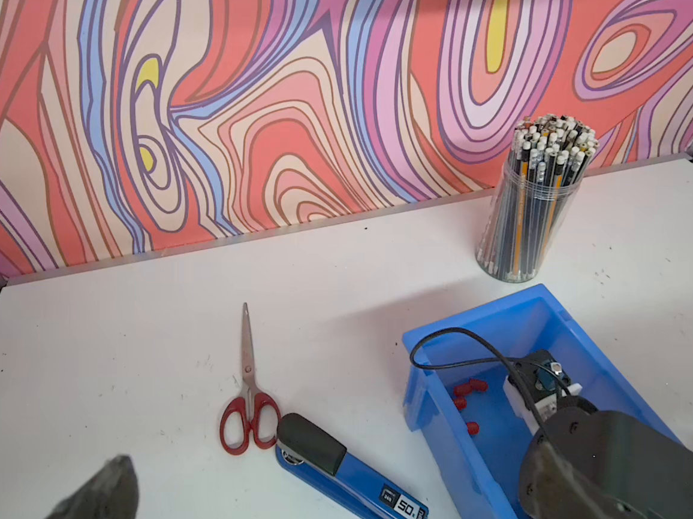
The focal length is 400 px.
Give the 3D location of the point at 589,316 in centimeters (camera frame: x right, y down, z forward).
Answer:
(29.9, 6.5, 51.1)

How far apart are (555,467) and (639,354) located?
48.9 cm

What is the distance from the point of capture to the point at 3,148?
45.2 centimetres

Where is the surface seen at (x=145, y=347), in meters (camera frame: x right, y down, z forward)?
(-0.246, 0.101, 0.483)

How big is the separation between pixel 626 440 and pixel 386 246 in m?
0.42

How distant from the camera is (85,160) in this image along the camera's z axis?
0.49 meters

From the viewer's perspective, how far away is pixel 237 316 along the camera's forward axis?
513 mm

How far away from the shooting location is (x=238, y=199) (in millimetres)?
590

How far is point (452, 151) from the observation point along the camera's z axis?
63.2 cm

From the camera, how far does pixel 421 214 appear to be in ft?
2.09

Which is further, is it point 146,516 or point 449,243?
point 449,243

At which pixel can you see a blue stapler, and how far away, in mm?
[356, 489], 347 mm

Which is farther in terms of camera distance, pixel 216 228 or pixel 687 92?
pixel 687 92

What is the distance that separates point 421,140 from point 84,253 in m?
0.52

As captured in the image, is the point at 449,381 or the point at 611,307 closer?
the point at 449,381

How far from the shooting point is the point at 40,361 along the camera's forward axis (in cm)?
46.9

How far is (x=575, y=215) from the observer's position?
2.063ft

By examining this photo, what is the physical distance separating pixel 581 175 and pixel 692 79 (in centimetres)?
42.5
